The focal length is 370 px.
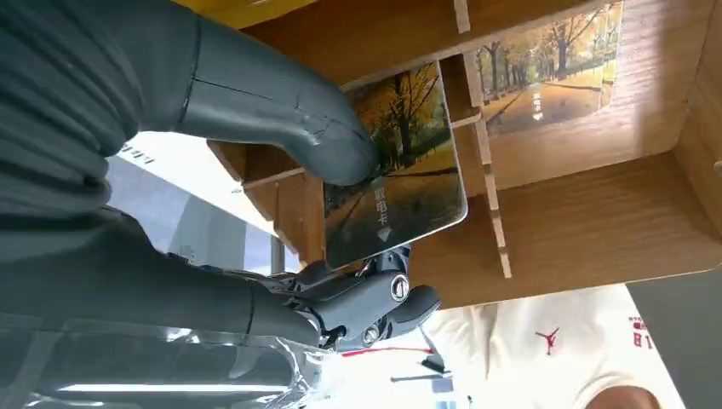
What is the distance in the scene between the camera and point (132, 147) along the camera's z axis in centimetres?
22.4

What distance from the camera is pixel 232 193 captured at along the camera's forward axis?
0.29 metres
